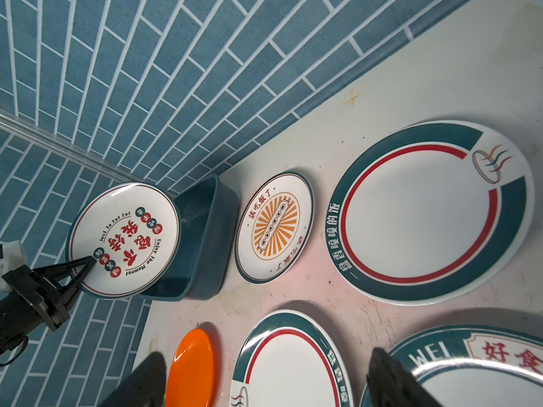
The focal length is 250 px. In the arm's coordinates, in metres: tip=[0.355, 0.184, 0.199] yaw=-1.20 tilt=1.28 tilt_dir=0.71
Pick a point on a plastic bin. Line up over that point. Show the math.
Plastic bin: pixel (218, 204)
Spot straight below the gripper: (431, 392)
Gap right in the image: about -0.237 m
Gap up in the image: about 0.296 m
Image right, in the arm's axes = (cos(yaw), sin(yaw)) = (cos(-1.20), sin(-1.20)) = (0.362, -0.932)
Image up, in the arm's axes = (-sin(yaw), cos(yaw)) = (0.932, 0.362)
Move = gap right * image right + gap up * image up = -0.237 * (0.362, -0.932) + 0.296 * (0.932, 0.362) = (0.190, 0.328) m
Goal = tip + move = (0.355, 0.184) + (0.190, 0.328) = (0.545, 0.512) m
Length of the move = sqrt(0.190^2 + 0.328^2) = 0.379 m
Lined up before the move (within 0.02 m)? 0.379 >= 0.02, so no
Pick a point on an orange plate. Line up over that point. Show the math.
Orange plate: pixel (192, 373)
Spot straight below the gripper: (431, 392)
Gap right in the image: about -0.377 m
Gap up in the image: about 0.053 m
Image right, in the arm's axes = (cos(yaw), sin(yaw)) = (cos(-1.20), sin(-1.20)) = (0.362, -0.932)
Image up, in the arm's axes = (-sin(yaw), cos(yaw)) = (0.932, 0.362)
Move = gap right * image right + gap up * image up = -0.377 * (0.362, -0.932) + 0.053 * (0.932, 0.362) = (-0.087, 0.371) m
Goal = tip + move = (0.355, 0.184) + (-0.087, 0.371) = (0.268, 0.555) m
Length of the move = sqrt((-0.087)^2 + 0.371^2) = 0.381 m
Lined up before the move (within 0.02 m)? 0.381 >= 0.02, so no
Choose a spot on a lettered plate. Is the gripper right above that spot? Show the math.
Lettered plate: pixel (126, 228)
Spot straight below the gripper: (431, 392)
Gap right in the image: about -0.349 m
Gap up in the image: about 0.246 m
Image right, in the arm's axes = (cos(yaw), sin(yaw)) = (cos(-1.20), sin(-1.20)) = (0.362, -0.932)
Image up, in the arm's axes = (-sin(yaw), cos(yaw)) = (0.932, 0.362)
Move = gap right * image right + gap up * image up = -0.349 * (0.362, -0.932) + 0.246 * (0.932, 0.362) = (0.103, 0.414) m
Goal = tip + move = (0.355, 0.184) + (0.103, 0.414) = (0.458, 0.598) m
Length of the move = sqrt(0.103^2 + 0.414^2) = 0.427 m
Lined up (within 0.02 m)? 0.427 >= 0.02, so no
